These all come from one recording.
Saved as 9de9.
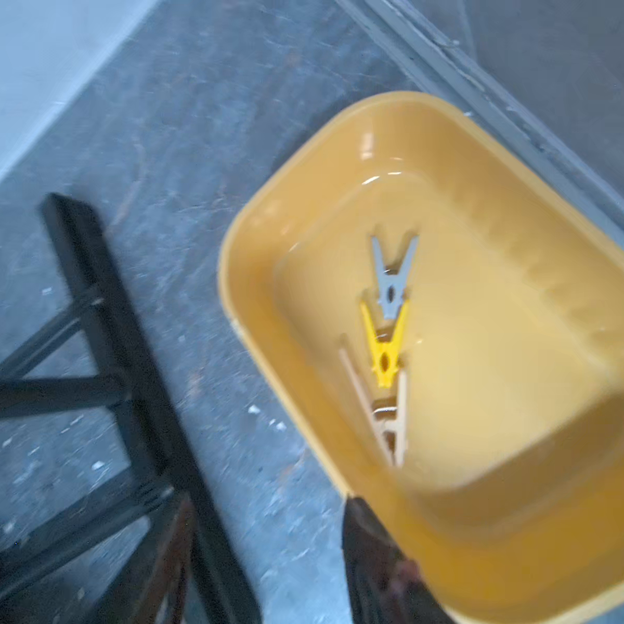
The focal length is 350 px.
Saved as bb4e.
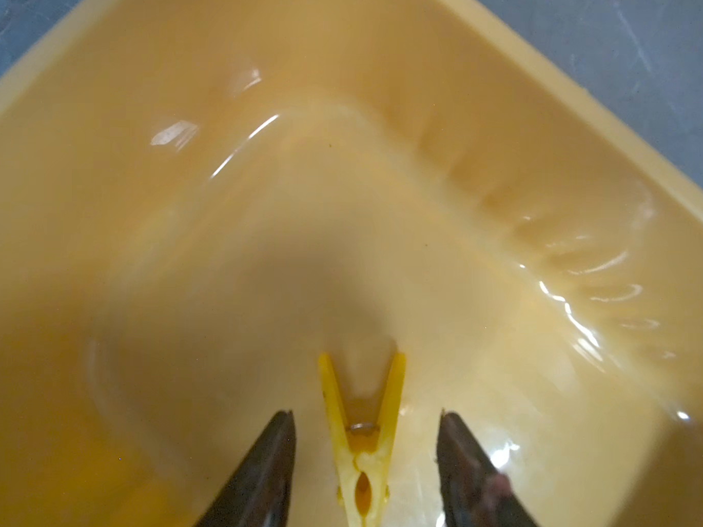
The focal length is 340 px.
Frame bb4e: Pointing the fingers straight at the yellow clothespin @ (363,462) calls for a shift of 0.003 m to the left and 0.021 m down.
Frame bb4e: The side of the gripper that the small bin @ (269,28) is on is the left.
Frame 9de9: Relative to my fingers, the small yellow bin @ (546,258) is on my right.
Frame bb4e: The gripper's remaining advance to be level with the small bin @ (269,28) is 0.052 m.
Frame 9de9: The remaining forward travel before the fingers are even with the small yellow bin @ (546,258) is 0.125 m.
